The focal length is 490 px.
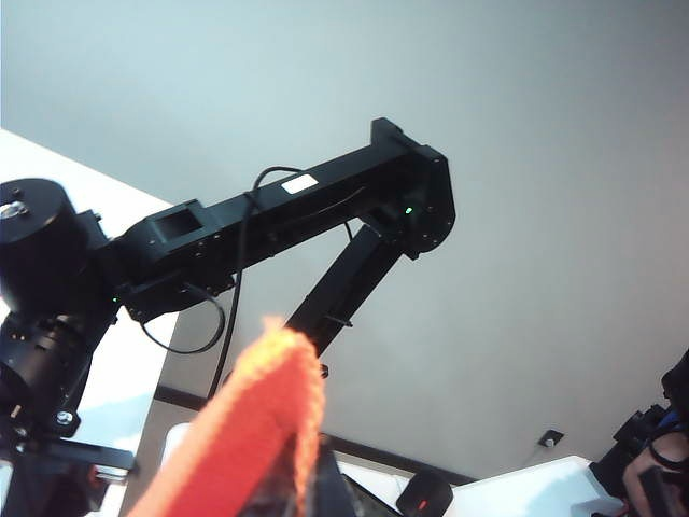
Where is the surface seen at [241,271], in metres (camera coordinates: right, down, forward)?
(-0.089, 0.010, 0.388)

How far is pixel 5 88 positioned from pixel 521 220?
1393 millimetres

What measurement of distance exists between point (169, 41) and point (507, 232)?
1052 mm

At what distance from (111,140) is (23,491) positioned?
44.87 inches

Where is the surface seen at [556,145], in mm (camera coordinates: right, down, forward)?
(569, -320, 1381)

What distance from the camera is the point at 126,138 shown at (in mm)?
1230

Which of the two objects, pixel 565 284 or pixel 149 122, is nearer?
pixel 149 122

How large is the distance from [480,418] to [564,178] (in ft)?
3.11

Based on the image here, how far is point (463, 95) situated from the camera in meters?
1.28

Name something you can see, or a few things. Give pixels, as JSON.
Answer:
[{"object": "cloth", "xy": [254, 431]}]

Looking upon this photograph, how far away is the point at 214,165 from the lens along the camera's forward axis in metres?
1.29

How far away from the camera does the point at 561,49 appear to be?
49.48 inches

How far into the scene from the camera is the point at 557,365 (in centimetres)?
178.0

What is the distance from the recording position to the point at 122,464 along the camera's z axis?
296mm

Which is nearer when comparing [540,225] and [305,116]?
[305,116]

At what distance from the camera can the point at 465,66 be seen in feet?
4.09

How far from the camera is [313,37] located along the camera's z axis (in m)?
1.18

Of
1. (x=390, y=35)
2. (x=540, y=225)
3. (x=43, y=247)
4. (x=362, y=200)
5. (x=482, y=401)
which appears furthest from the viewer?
(x=482, y=401)
